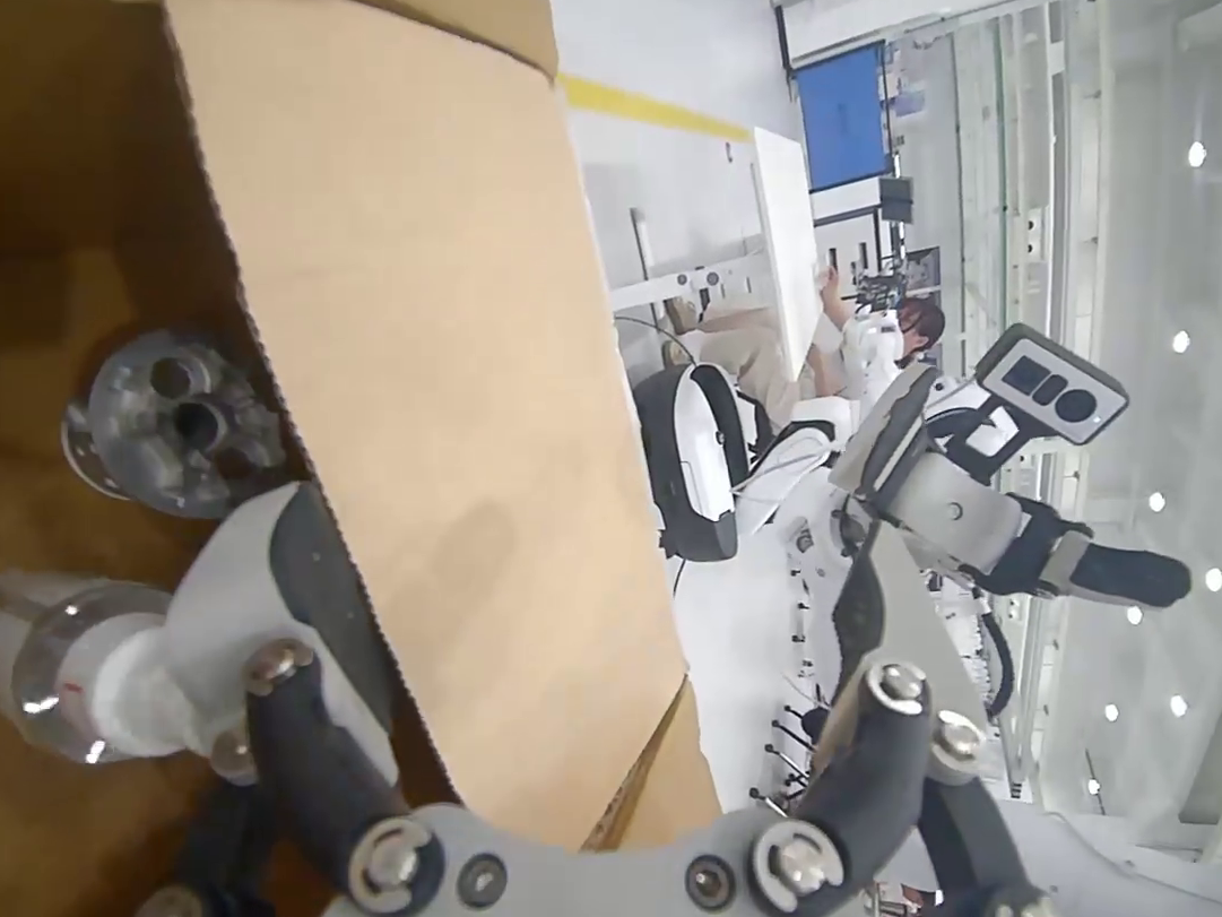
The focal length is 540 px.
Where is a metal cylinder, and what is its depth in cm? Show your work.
Position in the image: (171, 435)
Edge pixels: (129, 499), (238, 368)
Size in pixels = sqrt((238 - 129)**2 + (499 - 368)**2) = 170 px
Physical size ~ 5.6 cm
Depth = focal length * physical size / size in pixels = 540 * 5.6 / 170 = 17.8 cm
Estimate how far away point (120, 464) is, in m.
0.166
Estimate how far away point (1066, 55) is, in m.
5.231
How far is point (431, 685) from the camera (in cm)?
12.7
